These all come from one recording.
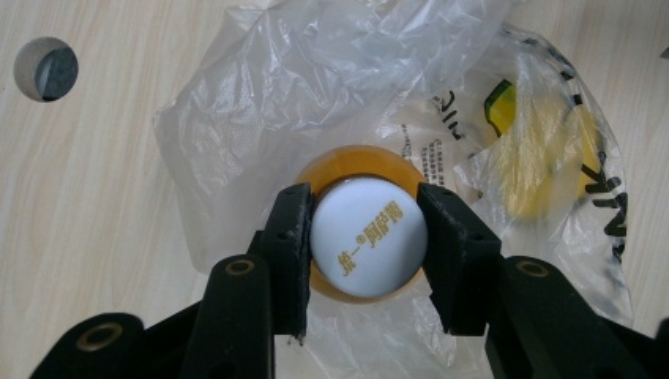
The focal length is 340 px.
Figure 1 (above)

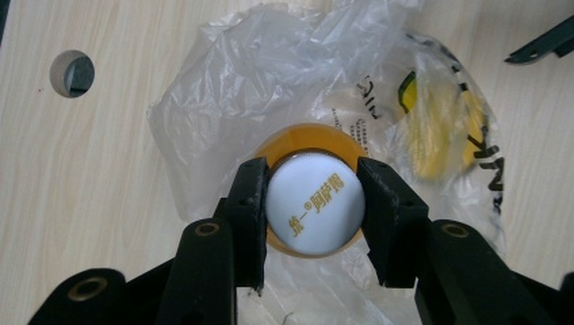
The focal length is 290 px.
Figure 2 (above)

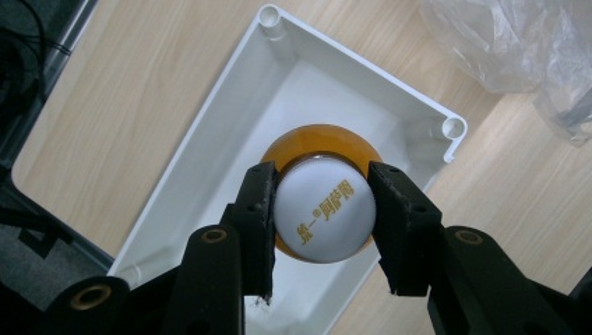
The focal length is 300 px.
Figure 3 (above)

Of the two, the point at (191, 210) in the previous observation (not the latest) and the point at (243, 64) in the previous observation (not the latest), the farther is the point at (191, 210) in the previous observation (not the latest).
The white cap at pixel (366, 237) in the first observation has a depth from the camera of 6.9 cm.
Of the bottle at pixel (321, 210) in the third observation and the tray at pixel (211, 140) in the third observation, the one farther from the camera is the tray.
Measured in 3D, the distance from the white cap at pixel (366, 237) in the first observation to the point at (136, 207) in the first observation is 24.1 cm.
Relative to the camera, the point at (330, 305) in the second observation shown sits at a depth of 21.2 cm.
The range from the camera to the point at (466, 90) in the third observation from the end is 23.7 cm.
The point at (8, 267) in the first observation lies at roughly 25.5 cm from the camera.
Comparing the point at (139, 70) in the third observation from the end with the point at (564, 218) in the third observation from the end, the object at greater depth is the point at (139, 70) in the third observation from the end.
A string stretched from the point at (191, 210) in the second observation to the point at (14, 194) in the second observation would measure 23.1 cm.
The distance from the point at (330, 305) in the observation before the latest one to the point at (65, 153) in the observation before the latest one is 29.8 cm.
